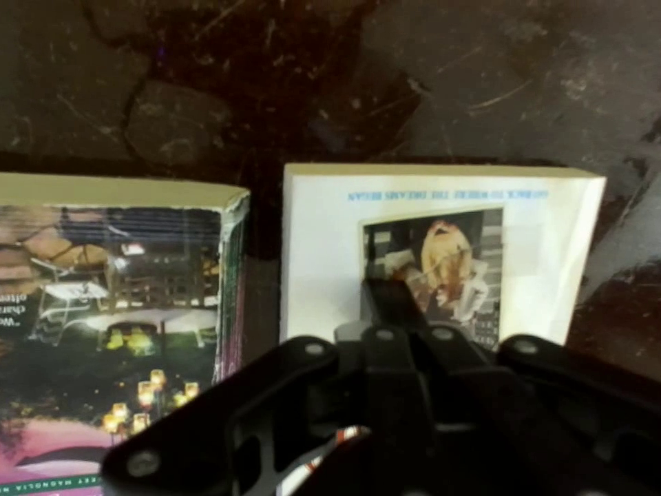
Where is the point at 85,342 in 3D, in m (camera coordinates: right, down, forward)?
(-0.072, 0.028, 0.145)

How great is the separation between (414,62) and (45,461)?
174 mm

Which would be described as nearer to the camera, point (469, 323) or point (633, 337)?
point (469, 323)

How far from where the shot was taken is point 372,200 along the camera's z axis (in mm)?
162

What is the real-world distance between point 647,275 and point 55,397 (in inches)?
8.69

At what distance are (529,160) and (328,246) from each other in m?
0.079

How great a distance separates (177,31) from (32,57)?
0.043m

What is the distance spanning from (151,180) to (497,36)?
0.393 ft

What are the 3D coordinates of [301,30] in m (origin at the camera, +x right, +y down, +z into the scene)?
(-0.009, -0.066, 0.154)

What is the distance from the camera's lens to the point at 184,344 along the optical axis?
15.3 centimetres

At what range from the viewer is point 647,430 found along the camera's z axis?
0.102 meters

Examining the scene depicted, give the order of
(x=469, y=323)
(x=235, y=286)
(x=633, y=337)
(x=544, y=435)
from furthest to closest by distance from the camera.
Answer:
1. (x=633, y=337)
2. (x=469, y=323)
3. (x=235, y=286)
4. (x=544, y=435)

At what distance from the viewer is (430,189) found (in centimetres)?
16.4

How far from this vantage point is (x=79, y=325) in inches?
5.61

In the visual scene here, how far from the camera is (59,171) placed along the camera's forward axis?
0.506 ft

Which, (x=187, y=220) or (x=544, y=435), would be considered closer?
(x=544, y=435)

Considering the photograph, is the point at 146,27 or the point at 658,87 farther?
the point at 658,87

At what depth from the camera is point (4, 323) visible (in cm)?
13.6

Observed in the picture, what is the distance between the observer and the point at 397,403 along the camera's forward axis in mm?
95

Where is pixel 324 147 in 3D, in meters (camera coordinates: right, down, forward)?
(-0.002, -0.033, 0.167)

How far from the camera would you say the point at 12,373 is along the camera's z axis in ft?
0.466

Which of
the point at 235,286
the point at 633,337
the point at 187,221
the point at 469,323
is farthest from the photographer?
the point at 633,337

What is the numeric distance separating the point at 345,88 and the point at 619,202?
0.369 ft
